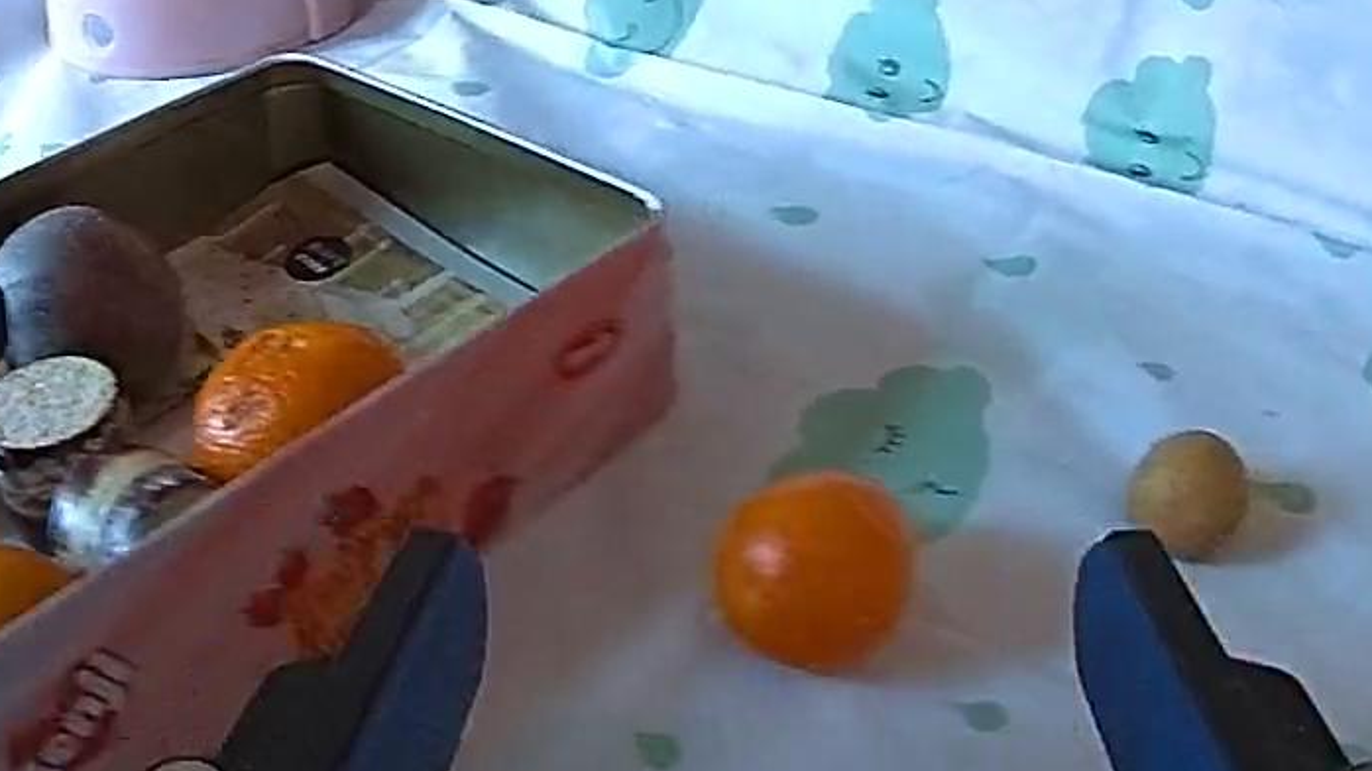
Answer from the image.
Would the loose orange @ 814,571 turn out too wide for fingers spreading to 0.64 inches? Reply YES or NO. YES
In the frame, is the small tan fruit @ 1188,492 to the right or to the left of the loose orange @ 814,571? right
